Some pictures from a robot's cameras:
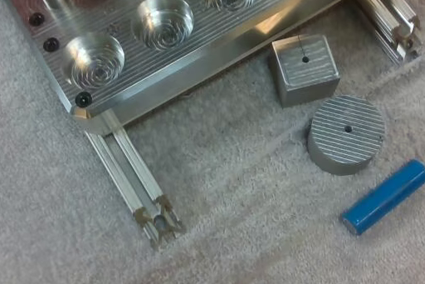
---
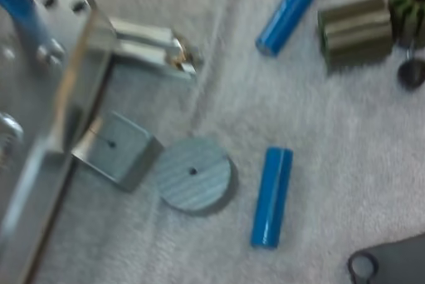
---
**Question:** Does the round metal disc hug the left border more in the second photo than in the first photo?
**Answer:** Yes.

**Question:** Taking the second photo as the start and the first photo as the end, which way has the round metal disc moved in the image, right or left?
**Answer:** Right.

